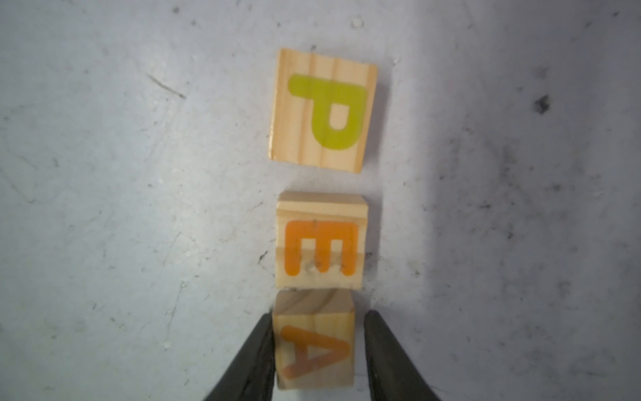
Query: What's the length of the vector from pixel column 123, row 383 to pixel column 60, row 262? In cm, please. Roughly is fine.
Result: approximately 6 cm
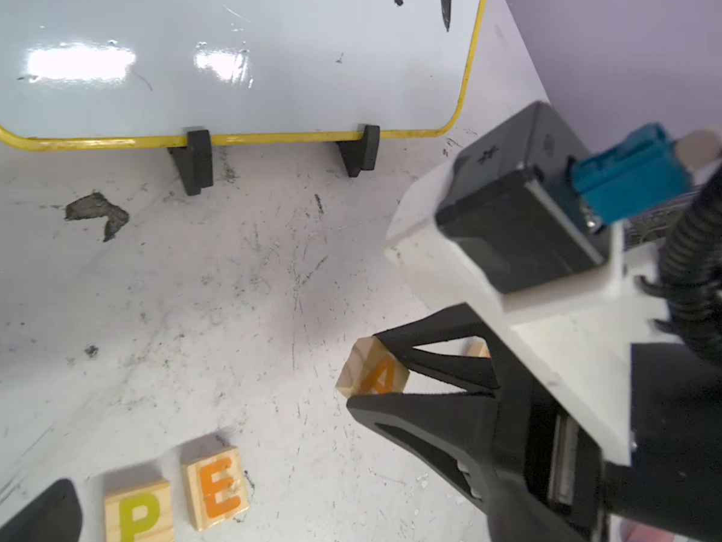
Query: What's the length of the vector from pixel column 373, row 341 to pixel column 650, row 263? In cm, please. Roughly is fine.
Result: approximately 12 cm
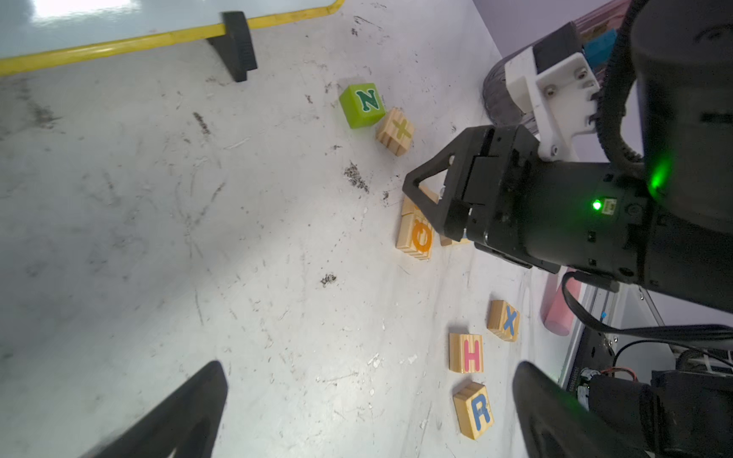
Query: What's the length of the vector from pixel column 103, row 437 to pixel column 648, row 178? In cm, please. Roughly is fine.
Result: approximately 26 cm
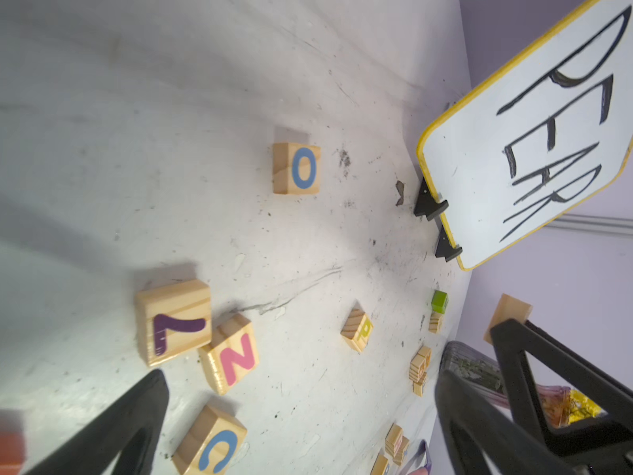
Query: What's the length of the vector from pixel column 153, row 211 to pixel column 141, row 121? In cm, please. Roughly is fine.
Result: approximately 4 cm
